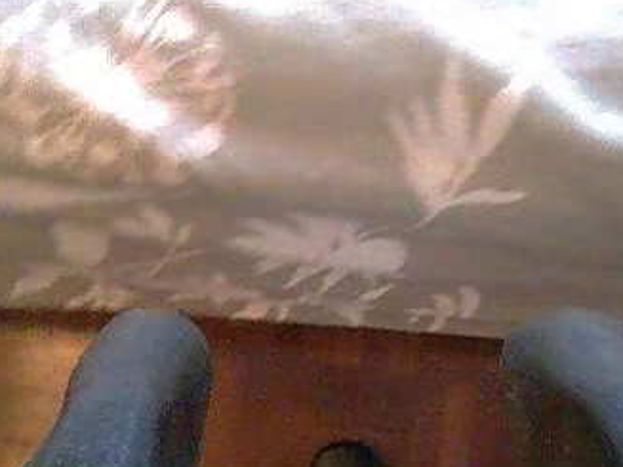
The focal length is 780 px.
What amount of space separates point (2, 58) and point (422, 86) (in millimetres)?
150

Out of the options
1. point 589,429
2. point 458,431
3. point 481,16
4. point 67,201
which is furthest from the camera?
point 458,431

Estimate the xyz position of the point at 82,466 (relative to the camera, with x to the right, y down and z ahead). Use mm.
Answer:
(-20, 20, 65)

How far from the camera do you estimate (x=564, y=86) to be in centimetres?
26.0

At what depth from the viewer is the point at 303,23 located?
266 millimetres

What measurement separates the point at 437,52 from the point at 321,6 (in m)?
0.041

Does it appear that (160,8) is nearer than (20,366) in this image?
Yes

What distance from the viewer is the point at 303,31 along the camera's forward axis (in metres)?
0.267

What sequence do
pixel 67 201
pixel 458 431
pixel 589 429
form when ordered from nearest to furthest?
pixel 589 429 < pixel 67 201 < pixel 458 431

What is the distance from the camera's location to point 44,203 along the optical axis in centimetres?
33.8

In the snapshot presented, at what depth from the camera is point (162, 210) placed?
337 millimetres

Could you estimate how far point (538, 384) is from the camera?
0.093m

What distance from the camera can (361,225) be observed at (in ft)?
1.091

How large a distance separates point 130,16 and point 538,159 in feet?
0.493

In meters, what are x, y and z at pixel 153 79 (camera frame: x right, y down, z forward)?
(-0.057, -0.055, 0.280)

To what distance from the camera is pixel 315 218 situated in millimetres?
331

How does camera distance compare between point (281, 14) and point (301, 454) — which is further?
point (301, 454)

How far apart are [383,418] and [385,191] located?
1.313 feet

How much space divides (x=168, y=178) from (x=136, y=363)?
235mm

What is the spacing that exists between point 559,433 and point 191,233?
0.283 metres

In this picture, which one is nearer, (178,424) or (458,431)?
(178,424)

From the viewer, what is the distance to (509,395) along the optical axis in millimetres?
103

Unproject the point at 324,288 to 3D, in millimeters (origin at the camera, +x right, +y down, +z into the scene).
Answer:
(6, 29, 403)
